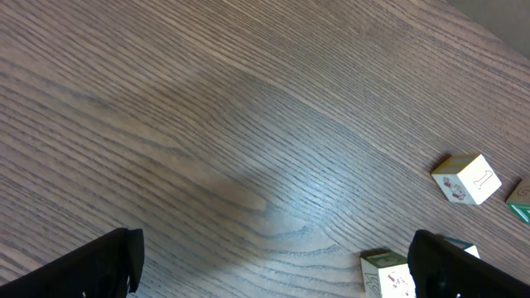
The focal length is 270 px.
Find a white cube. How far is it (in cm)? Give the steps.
Location: (468, 181)
Edge pixels: (451, 157), (482, 201)
Size in pixels = sqrt((482 - 451)^2 + (201 - 157)^2) = 54 px
Real size ≈ 4.3 cm
Depth = focal length * real size / size in pixels = 270 * 4.3 / 54 = 21.5 cm
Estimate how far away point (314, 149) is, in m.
0.231
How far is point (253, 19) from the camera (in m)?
0.236
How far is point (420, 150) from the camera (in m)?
0.245
